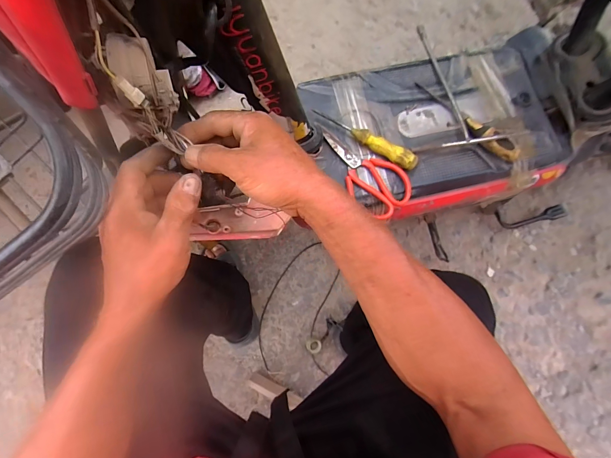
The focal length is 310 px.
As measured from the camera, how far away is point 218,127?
0.28 m

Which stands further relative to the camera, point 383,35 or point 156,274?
point 383,35

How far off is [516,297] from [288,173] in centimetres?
86.4

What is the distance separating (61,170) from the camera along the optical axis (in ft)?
0.49

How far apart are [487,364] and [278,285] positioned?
0.65 m

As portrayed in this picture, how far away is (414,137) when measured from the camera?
560 millimetres

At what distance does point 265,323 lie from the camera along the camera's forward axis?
0.82m

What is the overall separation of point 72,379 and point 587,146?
915 mm

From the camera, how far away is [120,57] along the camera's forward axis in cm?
20.6

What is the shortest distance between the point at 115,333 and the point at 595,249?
1.19 meters

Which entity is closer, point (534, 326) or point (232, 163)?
point (232, 163)

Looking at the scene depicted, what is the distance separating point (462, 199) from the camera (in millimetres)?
579

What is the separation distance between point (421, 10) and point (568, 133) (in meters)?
0.80

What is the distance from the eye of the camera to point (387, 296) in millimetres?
272

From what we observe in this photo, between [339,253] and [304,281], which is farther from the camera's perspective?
[304,281]

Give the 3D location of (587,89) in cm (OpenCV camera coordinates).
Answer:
(49.7, -24.6, 53.8)

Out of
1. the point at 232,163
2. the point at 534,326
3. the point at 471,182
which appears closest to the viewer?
the point at 232,163

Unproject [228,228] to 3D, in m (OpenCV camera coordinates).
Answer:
(-0.130, -0.001, 0.516)

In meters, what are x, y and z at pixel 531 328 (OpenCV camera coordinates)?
(0.604, 0.266, 0.818)

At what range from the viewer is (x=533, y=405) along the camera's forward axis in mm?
245

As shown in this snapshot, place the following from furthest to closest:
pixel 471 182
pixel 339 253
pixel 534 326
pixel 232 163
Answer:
pixel 534 326, pixel 471 182, pixel 339 253, pixel 232 163

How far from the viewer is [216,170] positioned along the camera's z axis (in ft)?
0.85

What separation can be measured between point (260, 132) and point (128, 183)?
0.387 feet
